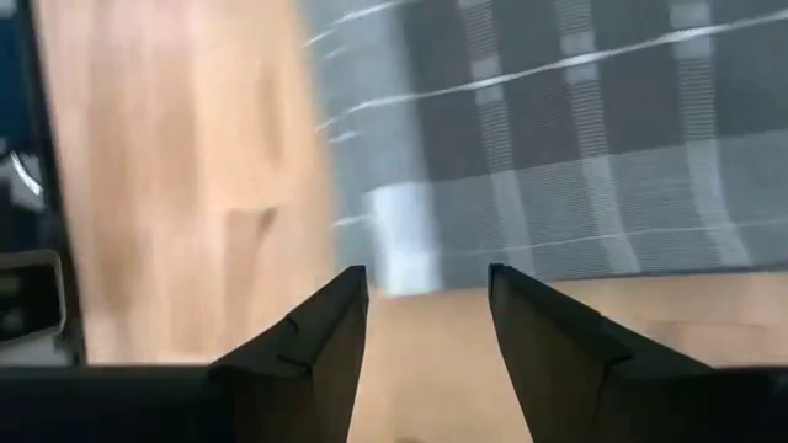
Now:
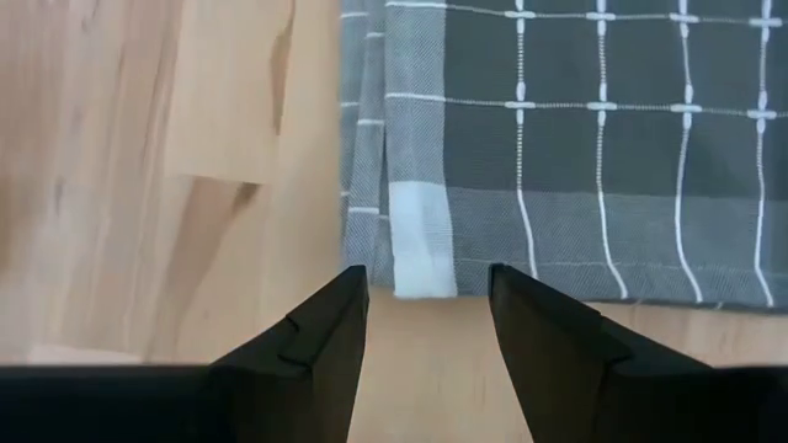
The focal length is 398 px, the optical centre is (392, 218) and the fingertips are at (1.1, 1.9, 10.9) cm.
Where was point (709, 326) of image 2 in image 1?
[779, 290]
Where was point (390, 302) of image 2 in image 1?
[385, 299]
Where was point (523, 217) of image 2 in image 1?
[510, 199]
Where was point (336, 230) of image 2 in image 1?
[338, 240]
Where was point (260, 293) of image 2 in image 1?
[292, 297]
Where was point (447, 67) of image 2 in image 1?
[410, 62]
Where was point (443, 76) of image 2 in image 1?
[408, 73]
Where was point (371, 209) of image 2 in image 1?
[362, 216]
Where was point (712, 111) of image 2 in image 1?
[729, 28]
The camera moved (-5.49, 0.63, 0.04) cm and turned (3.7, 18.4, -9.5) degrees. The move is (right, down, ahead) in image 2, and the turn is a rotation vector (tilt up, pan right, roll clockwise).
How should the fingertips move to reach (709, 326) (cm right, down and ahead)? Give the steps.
Same point in image 1: (779, 290)
Lens distortion: small
Without the rotation = (779, 290) rotated by (-3.7, -18.4, 9.5) degrees = (574, 342)
Disparity in x = 574 − 709 = -135 px
Pixels from centre = 574 − 392 = 182 px
Depth = (focal length × move right − pixels from centre × move ahead) / disparity = (398 × (-5.49) − 182 × 0.04) / (-135) = (-2185.02 − 7.28) / (-135) = -2192.3 / (-135) = 16.2 cm
Right of the camera ≈ 13.1 cm
Down from the camera ≈ 4.5 cm
From the fingertips = (right, down, depth) − fingertips = (13.1, 4.5, 16.2) − (1.1, 1.9, 10.9) = (12.0, 2.6, 5.3) cm
Between the fingers? no
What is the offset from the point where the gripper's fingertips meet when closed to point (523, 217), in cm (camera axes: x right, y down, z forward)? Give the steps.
Same point in image 1: (510, 199)
Lens distortion: small
Without the rotation = (510, 199) rotated by (-3.7, -18.4, 9.5) degrees = (379, 234)
Disparity in x = 379 − 523 = -144 px
Pixels from centre = 379 − 392 = -13 px
Depth = (focal length × move right − pixels from centre × move ahead) / disparity = (398 × (-5.49) − (-13) × 0.04) / (-144) = (-2185.02 − (-0.52)) / (-144) = -2184.5 / (-144) = 15.2 cm
Right of the camera = (x − centre x) × depth / focal length = (523 − 392) × 15.2 / 398 = 5.0 cm
Down from the camera = (y − centre y) × depth / focal length = (217 − 218) × 15.2 / 398 = 0.0 cm
From the fingertips = (right, down, depth) − fingertips = (5.0, 0.0, 15.2) − (1.1, 1.9, 10.9) = (3.9, -1.9, 4.3) cm
Between the fingers? no
